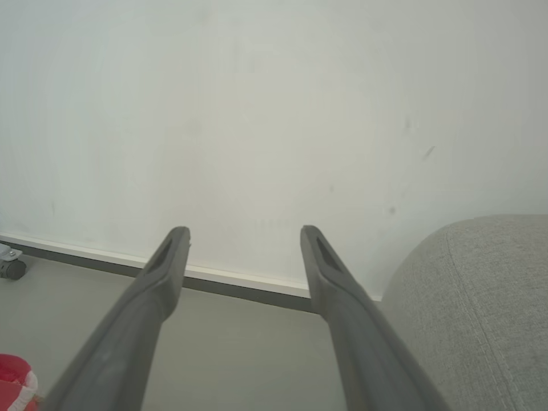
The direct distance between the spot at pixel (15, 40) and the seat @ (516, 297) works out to 77.5 cm.
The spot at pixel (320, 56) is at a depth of 37.2 cm.
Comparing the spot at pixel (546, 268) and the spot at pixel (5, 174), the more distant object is the spot at pixel (5, 174).
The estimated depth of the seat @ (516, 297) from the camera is 18.2 cm.
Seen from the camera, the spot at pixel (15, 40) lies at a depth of 46.7 cm.
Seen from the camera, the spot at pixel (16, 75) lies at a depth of 49.9 cm.
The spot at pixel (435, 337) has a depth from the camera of 20.2 cm.
